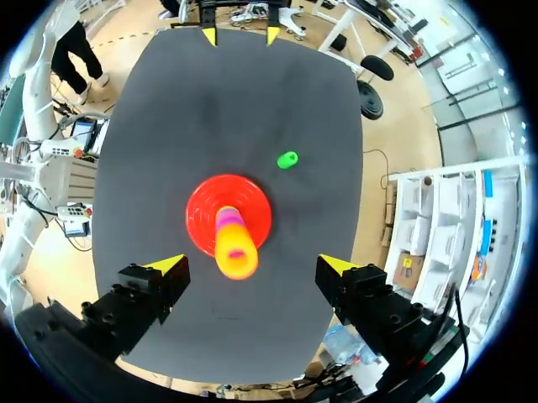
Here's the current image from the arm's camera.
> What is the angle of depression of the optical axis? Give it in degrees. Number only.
77
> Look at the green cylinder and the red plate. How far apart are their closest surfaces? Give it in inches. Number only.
2.6
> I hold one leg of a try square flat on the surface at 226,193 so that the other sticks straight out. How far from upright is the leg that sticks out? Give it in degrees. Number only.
3
